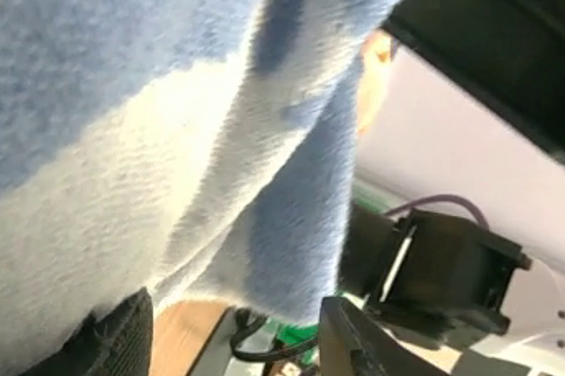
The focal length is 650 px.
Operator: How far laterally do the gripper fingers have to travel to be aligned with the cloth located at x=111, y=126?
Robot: 2 centimetres left
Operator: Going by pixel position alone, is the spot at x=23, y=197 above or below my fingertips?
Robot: above
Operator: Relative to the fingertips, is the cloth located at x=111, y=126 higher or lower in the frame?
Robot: higher
